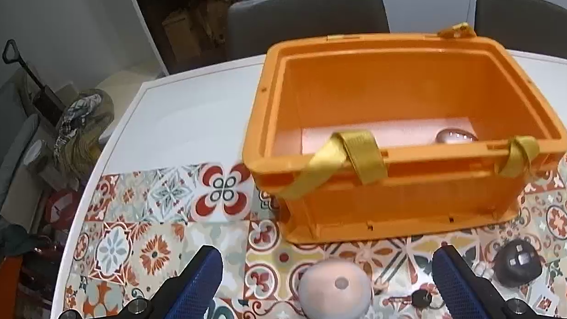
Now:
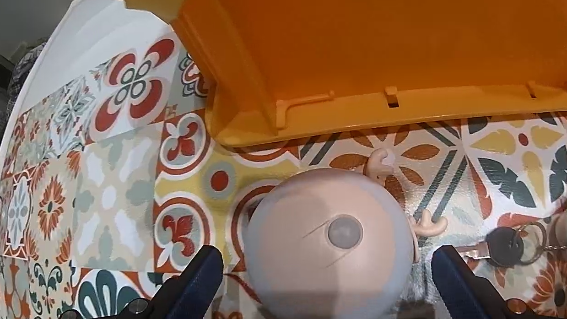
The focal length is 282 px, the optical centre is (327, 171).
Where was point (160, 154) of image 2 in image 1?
[248, 239]
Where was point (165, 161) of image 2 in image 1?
[252, 243]
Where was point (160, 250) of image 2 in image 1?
[248, 288]
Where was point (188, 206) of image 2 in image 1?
[266, 268]
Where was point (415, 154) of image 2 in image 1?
[380, 252]
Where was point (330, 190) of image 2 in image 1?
[337, 267]
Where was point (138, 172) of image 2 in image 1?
[234, 247]
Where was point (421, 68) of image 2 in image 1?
[383, 214]
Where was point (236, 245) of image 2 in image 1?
[291, 288]
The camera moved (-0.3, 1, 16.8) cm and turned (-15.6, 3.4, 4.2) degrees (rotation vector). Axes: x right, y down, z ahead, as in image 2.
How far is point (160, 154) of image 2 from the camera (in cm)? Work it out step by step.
In image 1: (248, 239)
Lens distortion: too large to triangulate
Depth ~ 15.7 cm
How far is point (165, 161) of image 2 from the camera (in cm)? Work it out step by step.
In image 1: (252, 243)
Lens distortion: too large to triangulate
Depth ~ 15.5 cm
